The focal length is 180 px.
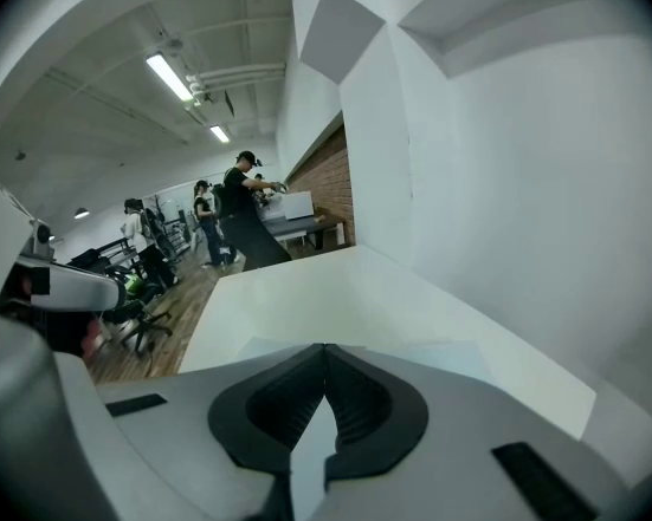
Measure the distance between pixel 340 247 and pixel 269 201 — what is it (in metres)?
1.556

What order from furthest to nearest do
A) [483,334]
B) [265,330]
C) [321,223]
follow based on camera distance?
1. [321,223]
2. [265,330]
3. [483,334]

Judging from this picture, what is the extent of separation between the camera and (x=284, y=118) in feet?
7.746

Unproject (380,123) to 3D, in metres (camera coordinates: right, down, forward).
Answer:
(0.160, -0.410, 0.439)

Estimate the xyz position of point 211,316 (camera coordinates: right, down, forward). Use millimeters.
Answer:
(-303, 147, 417)

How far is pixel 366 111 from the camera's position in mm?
482

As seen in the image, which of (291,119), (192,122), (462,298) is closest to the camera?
(462,298)

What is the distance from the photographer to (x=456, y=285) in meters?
0.535

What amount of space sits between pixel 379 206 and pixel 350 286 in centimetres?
30.5

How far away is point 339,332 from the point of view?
1.073ft

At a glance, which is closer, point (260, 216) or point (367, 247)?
point (367, 247)

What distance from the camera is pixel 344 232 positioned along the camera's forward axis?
1.514 m

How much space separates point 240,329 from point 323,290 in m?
0.224

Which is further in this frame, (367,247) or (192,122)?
(192,122)

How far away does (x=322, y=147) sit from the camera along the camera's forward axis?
59.47 inches

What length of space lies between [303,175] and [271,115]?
2.293m

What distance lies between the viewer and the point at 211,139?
358.8 centimetres

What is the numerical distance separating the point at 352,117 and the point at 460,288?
29.65 inches

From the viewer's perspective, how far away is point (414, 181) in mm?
398

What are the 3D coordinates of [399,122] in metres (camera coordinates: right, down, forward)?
(0.187, -0.356, 0.367)

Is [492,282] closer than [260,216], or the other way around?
[492,282]

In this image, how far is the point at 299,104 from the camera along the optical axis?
4.582 feet

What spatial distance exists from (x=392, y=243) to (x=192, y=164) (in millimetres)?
5438
